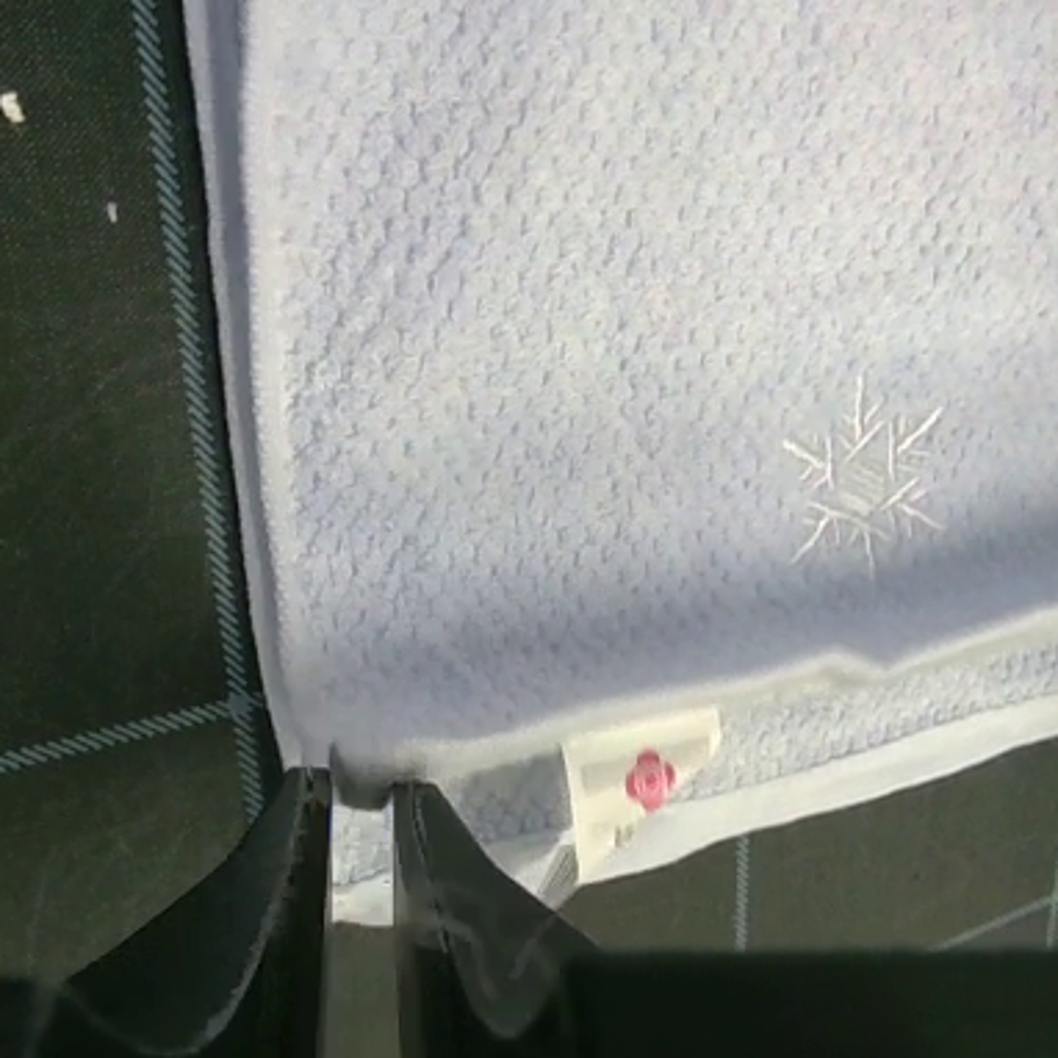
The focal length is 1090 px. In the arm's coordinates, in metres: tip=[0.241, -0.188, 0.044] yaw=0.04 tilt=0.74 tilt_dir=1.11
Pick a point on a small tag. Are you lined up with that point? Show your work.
Small tag: pixel (624, 774)
Where the gripper would land, going straight down: (293, 748)
Error right in the image ≈ 0.060 m
Error up in the image ≈ -0.010 m
Image right, in the arm's axes = (cos(yaw), sin(yaw)) = (cos(0.04), sin(0.04)) = (0.999, 0.040)
Image up, in the arm's axes = (-sin(yaw), cos(yaw)) = (-0.040, 0.999)
Move = error right × image right + error up × image up = 0.060 × (0.999, 0.040) + (-0.010) × (-0.040, 0.999) = (0.060, -0.008) m
Target = tip + move = (0.241, -0.188) + (0.060, -0.008) = (0.301, -0.196) m
Distance to move = √(0.060² + (-0.008)²) = 0.061 m
Lined up (within 0.02 m)? 0.061 ≥ 0.02, so no
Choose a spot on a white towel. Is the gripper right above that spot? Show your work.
White towel: pixel (735, 358)
Where the gripper would land, going straight down: (293, 748)
Error right in the image ≈ 0.085 m
Error up in the image ≈ 0.062 m
Image right, in the arm's axes = (cos(yaw), sin(yaw)) = (cos(0.04), sin(0.04)) = (0.999, 0.040)
Image up, in the arm's axes = (-sin(yaw), cos(yaw)) = (-0.040, 0.999)
Move = error right × image right + error up × image up = 0.085 × (0.999, 0.040) + 0.062 × (-0.040, 0.999) = (0.082, 0.065) m
Target = tip + move = (0.241, -0.188) + (0.082, 0.065) = (0.323, -0.123) m
Distance to move = √(0.082² + 0.065²) = 0.105 m
Lined up (within 0.02 m)? 0.105 ≥ 0.02, so no
